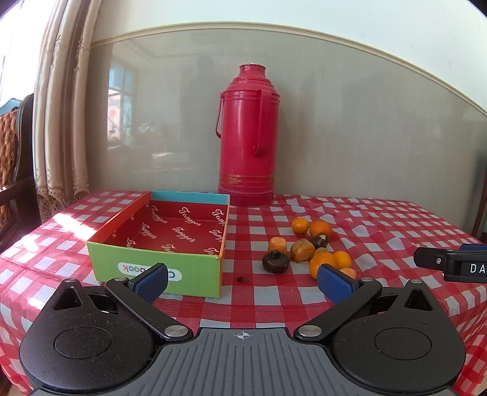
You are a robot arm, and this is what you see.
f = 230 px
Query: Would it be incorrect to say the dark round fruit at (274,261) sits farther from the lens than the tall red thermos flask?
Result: yes
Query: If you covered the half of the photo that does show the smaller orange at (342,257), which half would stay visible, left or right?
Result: left
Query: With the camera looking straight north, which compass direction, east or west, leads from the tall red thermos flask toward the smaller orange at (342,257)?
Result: east
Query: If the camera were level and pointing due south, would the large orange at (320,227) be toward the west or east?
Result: west
